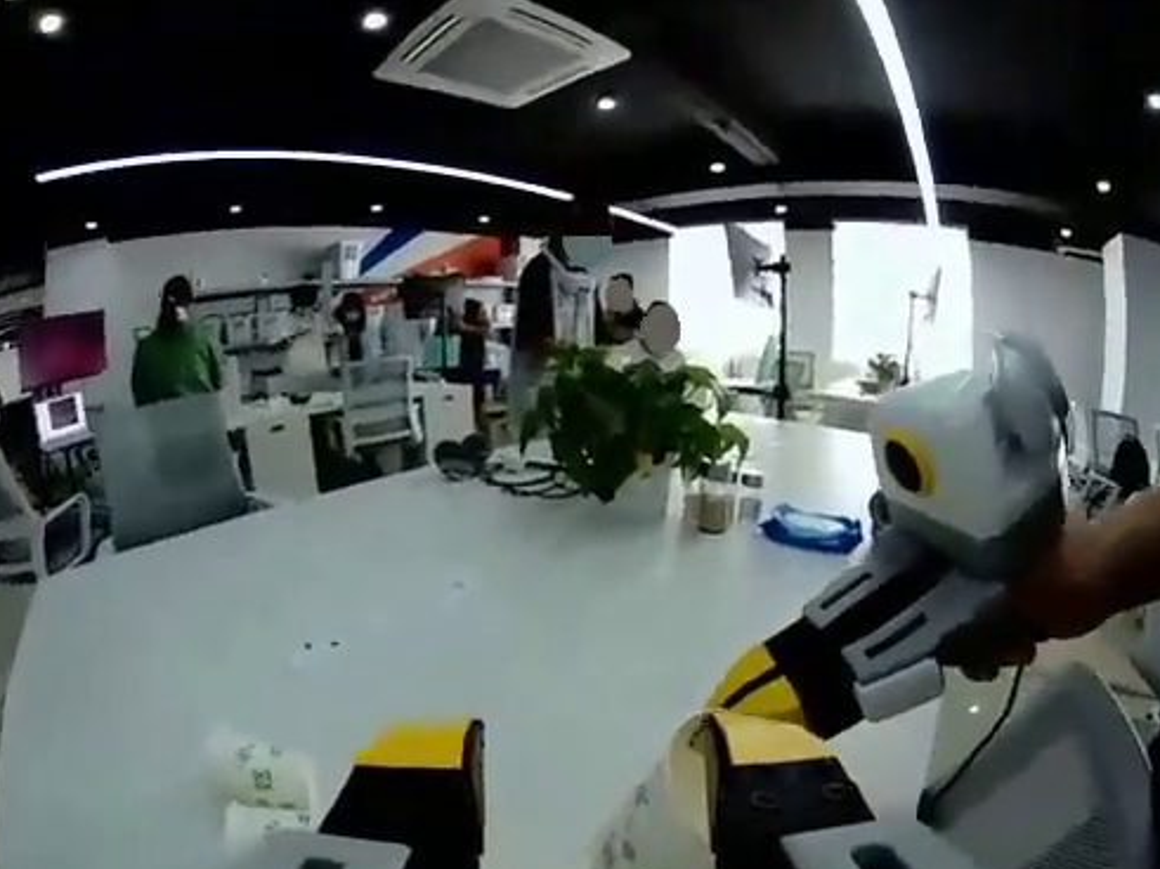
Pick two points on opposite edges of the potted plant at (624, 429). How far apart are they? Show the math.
True span: about 39.1 cm
Endpoints: (527, 412), (746, 451)
Span in the image = sqrt((746 - 527)^2 + (451 - 412)^2) = 222 px
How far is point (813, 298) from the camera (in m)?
5.216
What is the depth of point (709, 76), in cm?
258.4
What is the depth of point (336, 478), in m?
2.862
